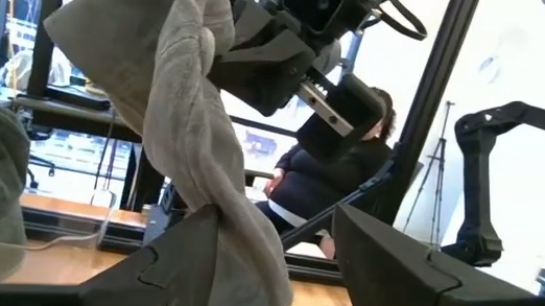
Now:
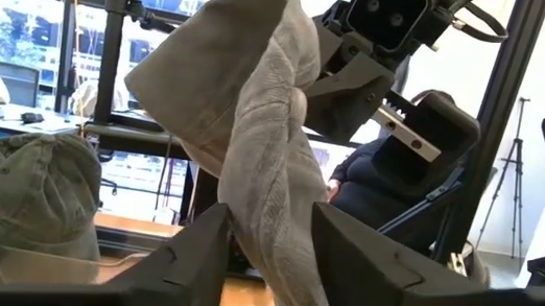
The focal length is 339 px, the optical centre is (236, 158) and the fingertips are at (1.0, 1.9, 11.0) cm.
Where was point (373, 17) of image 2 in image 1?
out of view
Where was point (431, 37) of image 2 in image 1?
[354, 23]
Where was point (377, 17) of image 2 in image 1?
out of view
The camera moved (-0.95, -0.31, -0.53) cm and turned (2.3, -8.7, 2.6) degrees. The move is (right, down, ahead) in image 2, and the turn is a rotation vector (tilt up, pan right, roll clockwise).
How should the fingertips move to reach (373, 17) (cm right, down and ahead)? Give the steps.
Match in image 1: out of view, so can't triangulate
Depth ≈ 23.2 cm
Right of the camera ≈ 9.4 cm
Down from the camera ≈ -9.8 cm
Offset = (right, down, depth) - fingertips = (9.4, -9.8, 23.2) - (1.0, 1.9, 11.0) = (8.4, -11.7, 12.2) cm
Would closing now pinch that exact spot? no
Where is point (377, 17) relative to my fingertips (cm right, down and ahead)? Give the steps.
Match in image 1: out of view, so can't triangulate
Depth ≈ 23.1 cm
Right of the camera ≈ 9.7 cm
Down from the camera ≈ -9.8 cm
Offset = (right, down, depth) - fingertips = (9.7, -9.8, 23.1) - (1.0, 1.9, 11.0) = (8.7, -11.7, 12.1) cm
Would closing now pinch that exact spot? no
